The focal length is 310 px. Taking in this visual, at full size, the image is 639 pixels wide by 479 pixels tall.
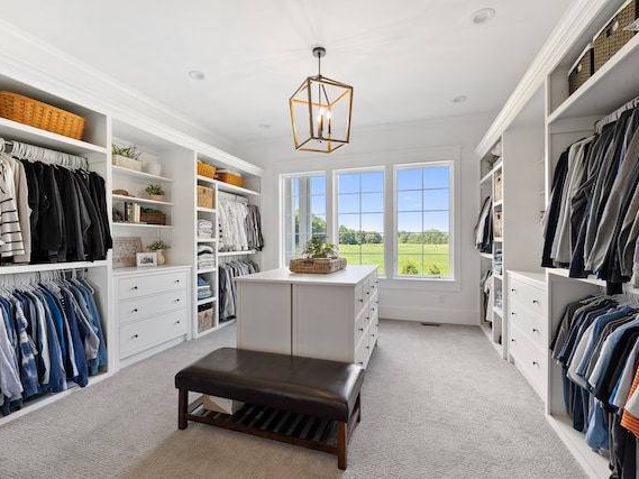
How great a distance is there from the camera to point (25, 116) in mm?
2074

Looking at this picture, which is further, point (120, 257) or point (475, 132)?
point (475, 132)

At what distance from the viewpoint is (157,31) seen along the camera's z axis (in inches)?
91.7

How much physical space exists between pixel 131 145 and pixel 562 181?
3.83 metres

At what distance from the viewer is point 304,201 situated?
4.91 metres

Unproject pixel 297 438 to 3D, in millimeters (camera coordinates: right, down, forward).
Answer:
(-121, 1069, 1644)

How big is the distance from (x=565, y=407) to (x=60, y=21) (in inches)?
170

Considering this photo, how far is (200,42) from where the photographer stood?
96.7 inches

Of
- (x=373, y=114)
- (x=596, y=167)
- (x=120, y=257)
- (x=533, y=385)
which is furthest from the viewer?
(x=373, y=114)

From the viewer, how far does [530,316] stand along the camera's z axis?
7.58 ft

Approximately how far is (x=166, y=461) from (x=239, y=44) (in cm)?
290

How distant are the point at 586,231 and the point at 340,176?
3.58 metres

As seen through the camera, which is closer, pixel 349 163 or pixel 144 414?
pixel 144 414

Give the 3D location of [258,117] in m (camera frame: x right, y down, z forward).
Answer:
(-0.80, -1.62, 4.03)

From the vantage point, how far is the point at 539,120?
2622 millimetres

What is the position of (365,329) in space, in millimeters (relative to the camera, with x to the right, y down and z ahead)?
(378, 736, 2510)

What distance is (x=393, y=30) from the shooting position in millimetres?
2346

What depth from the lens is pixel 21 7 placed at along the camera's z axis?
2076 millimetres

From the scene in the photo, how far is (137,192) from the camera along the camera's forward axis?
3453 mm

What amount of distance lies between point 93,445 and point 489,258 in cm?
414

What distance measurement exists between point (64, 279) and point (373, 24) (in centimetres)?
310

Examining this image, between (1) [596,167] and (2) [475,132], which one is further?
(2) [475,132]

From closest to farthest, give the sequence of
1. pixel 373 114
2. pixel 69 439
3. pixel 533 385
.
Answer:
pixel 69 439 < pixel 533 385 < pixel 373 114
